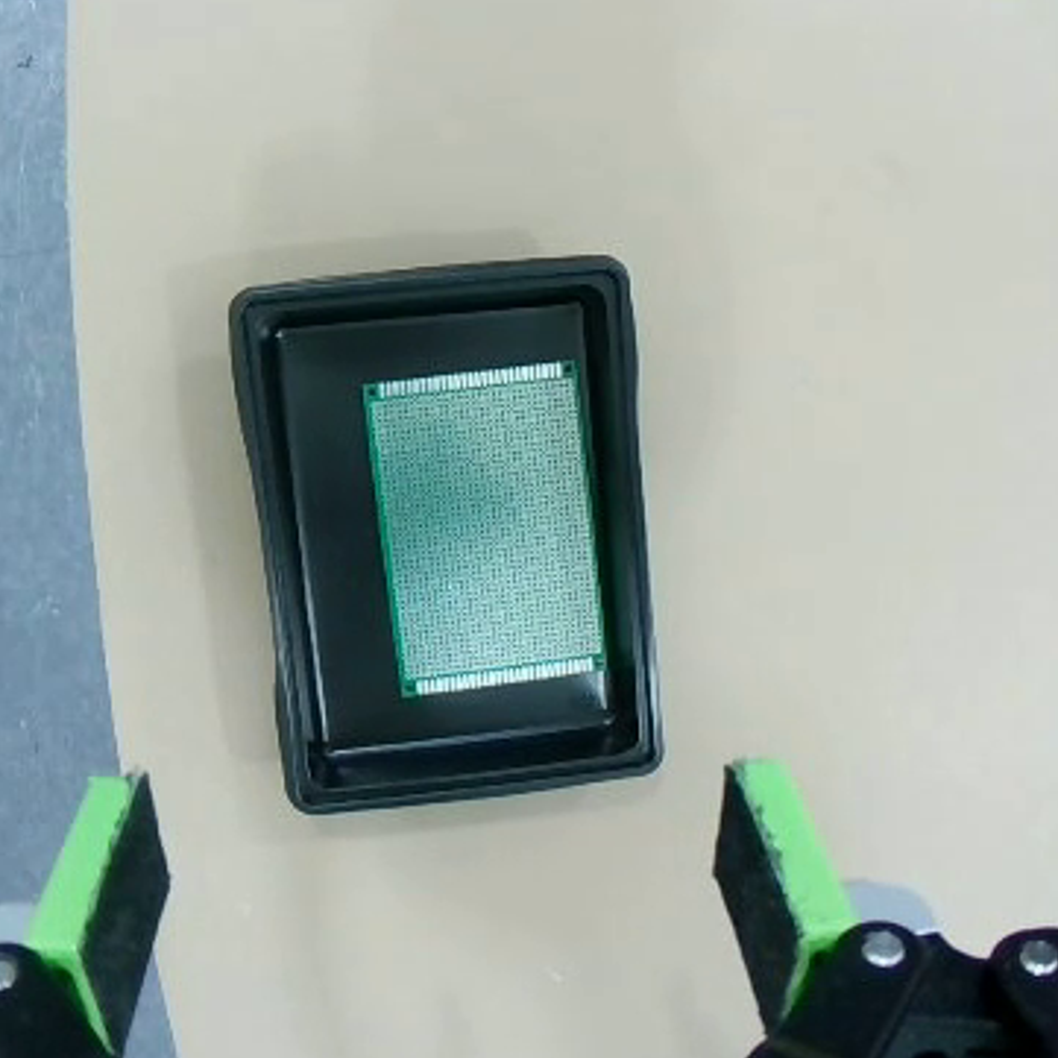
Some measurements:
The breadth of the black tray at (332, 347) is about 13.4 cm.
